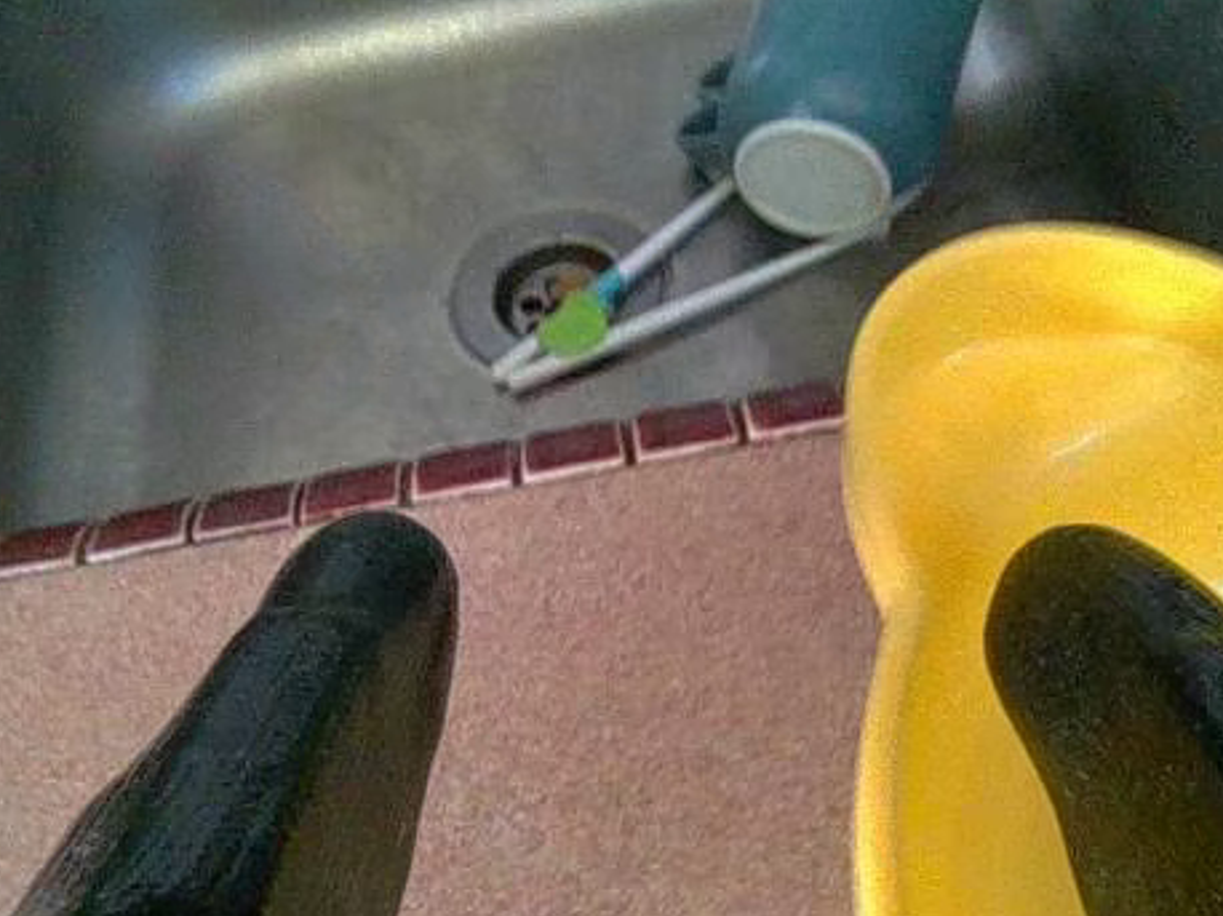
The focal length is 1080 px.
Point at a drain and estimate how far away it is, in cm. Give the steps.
Pixel: (530, 263)
Edges: (455, 327), (592, 212)
Size in the image = sqrt((592 - 455)^2 + (327 - 212)^2) = 179 px
Real size ≈ 7.0 cm
Depth = focal length * real size / size in the image = 1080 * 7.0 / 179 = 42.2 cm
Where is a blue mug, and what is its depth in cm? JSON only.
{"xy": [829, 110], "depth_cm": 33.9}
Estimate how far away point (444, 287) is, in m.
0.418
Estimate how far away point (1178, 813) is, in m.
0.073
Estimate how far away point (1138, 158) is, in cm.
34.5
